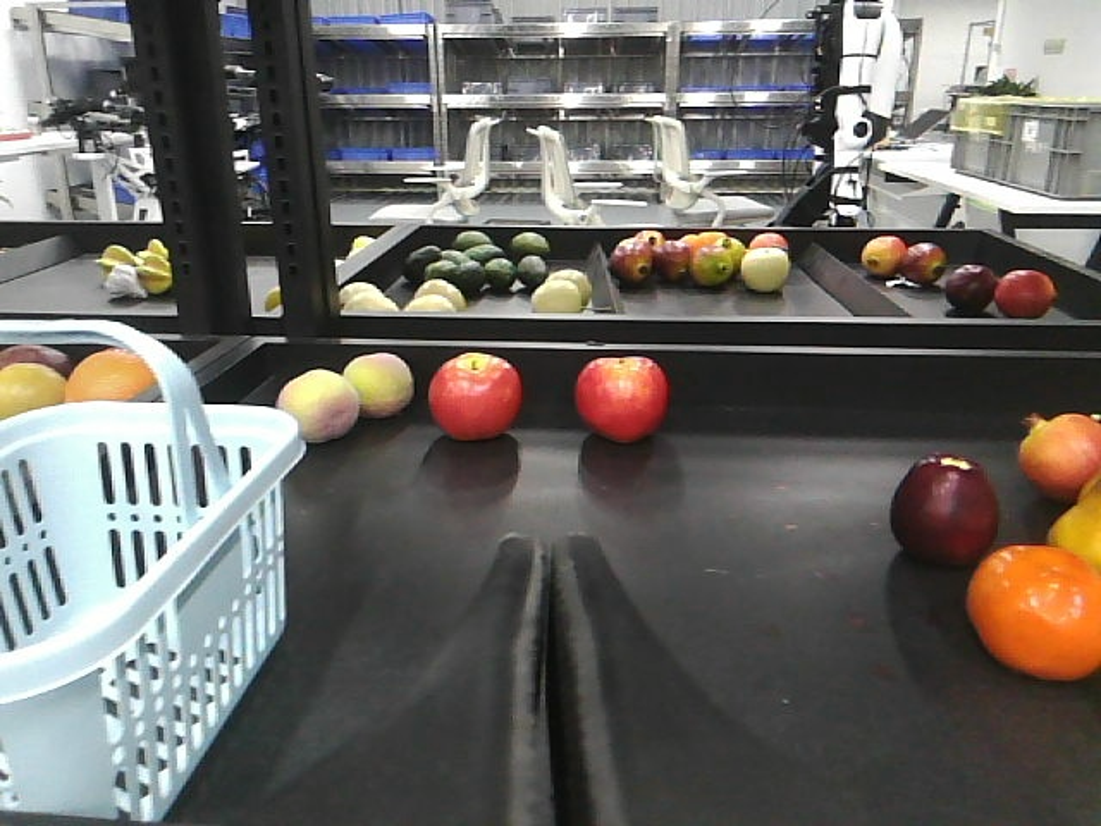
(1) The red apple is the target. Does the basket @ (143, 615) need to go farther from the camera or closer to it to reach it? Select one.
A: closer B: farther
Solution: B
(2) Which way along the image's horizontal axis does the basket @ (143, 615) need to go to meet the red apple? Select left or right.
A: left B: right
Solution: B
(3) In terms of width, is the red apple larger than 0.15 meters?
A: Yes B: No
Solution: B
(4) If the robot picked up the basket @ (143, 615) and carried it over to the red apple, would it move up or down in the image?
A: down B: up
Solution: B
